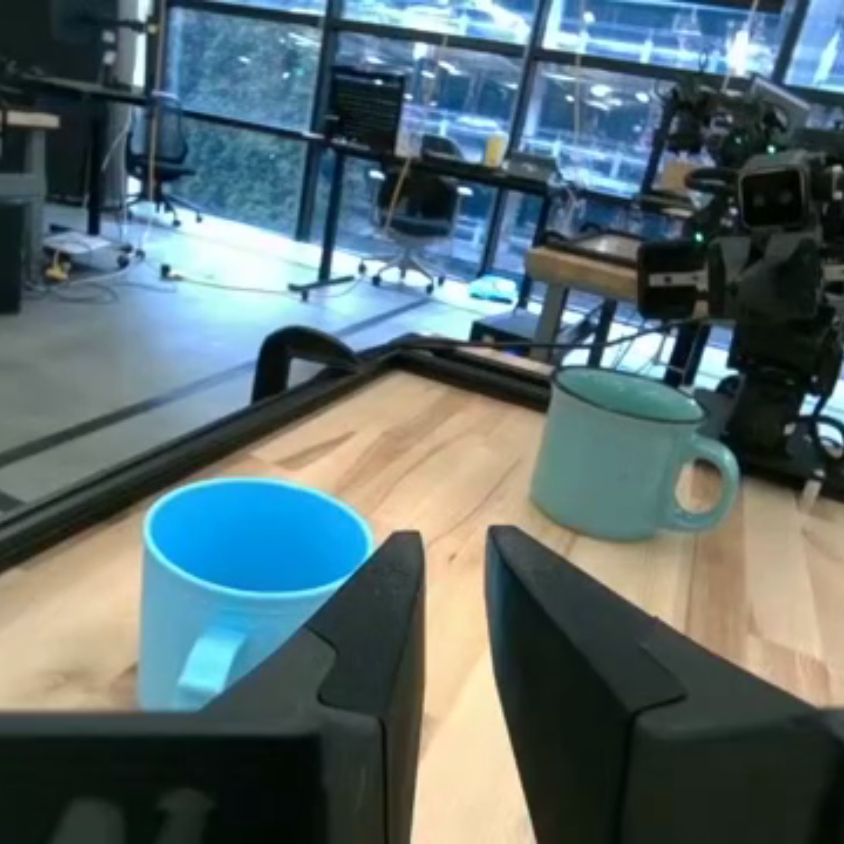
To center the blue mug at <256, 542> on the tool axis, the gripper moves 65 millimetres to the left and 103 millimetres down.
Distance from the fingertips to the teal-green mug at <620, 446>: 425 millimetres.
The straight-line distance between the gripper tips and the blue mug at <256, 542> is 231 millimetres.
